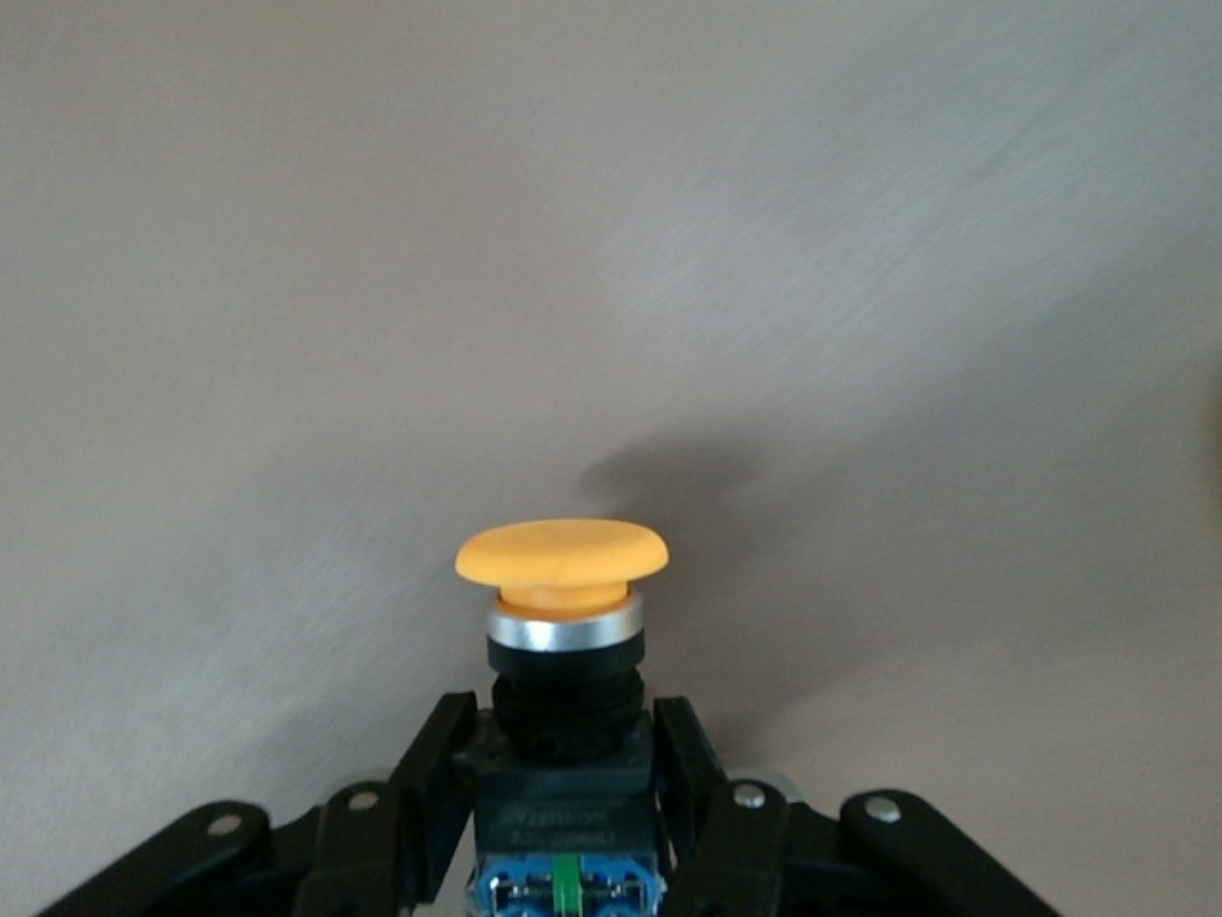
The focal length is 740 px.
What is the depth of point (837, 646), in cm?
17.5
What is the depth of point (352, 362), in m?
0.18
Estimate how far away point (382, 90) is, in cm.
17.3
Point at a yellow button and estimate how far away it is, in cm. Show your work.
Location: (554, 568)
Opposite edges: (457, 570), (657, 570)
Span in pixels = 657 - 457 = 200 px
Real span ≈ 3.7 cm
Depth = focal length * real span / span in pixels = 740 * 3.7 / 200 = 13.7 cm
